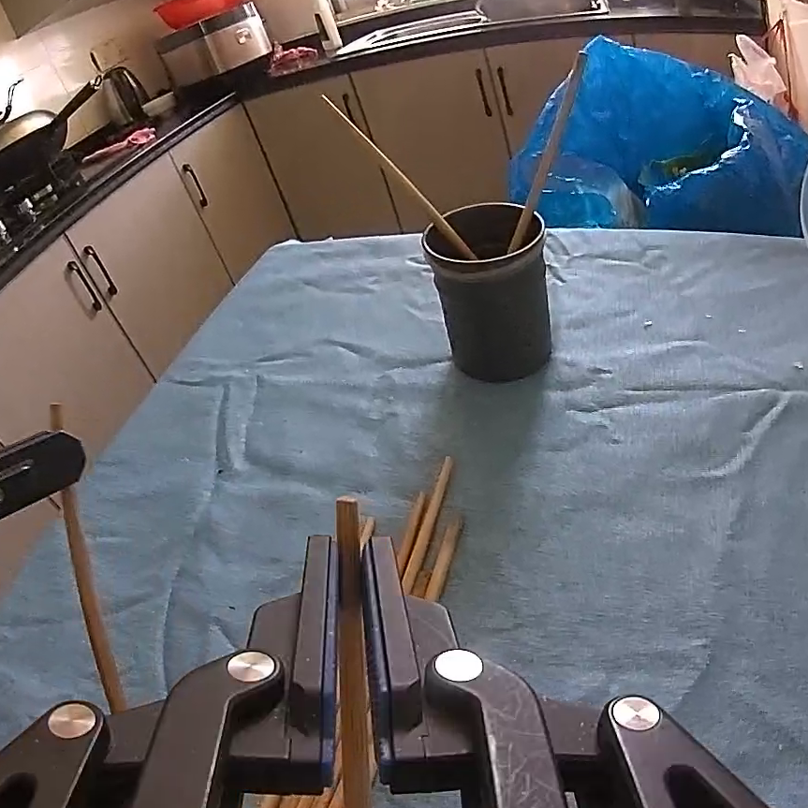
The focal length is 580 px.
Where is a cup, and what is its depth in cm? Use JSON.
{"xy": [497, 319], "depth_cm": 35.5}
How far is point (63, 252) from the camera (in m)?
1.05
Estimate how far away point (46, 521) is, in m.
1.05
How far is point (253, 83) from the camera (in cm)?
146.6
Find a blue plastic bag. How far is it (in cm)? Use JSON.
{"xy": [695, 146], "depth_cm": 61.5}
